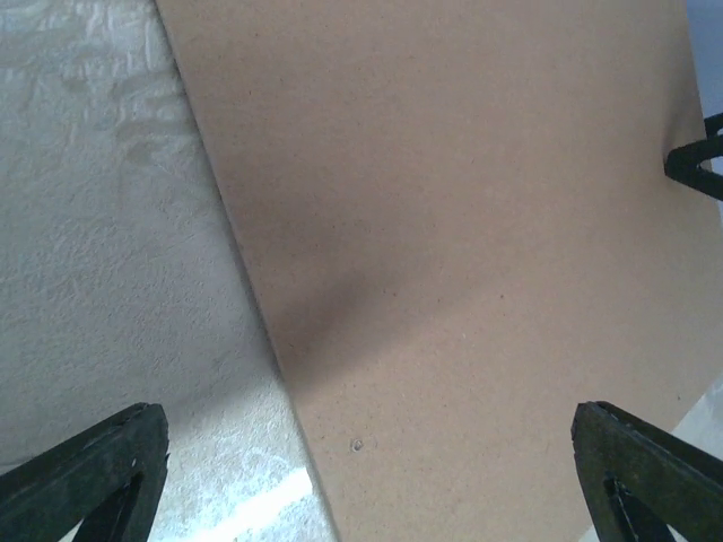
[INFO] pixel (568, 375) depth beyond pixel (479, 182): 2.9 cm
[INFO] pixel (345, 440) depth beyond pixel (180, 364): 2.5 cm
[INFO] depth at pixel (444, 521): 15.6 cm
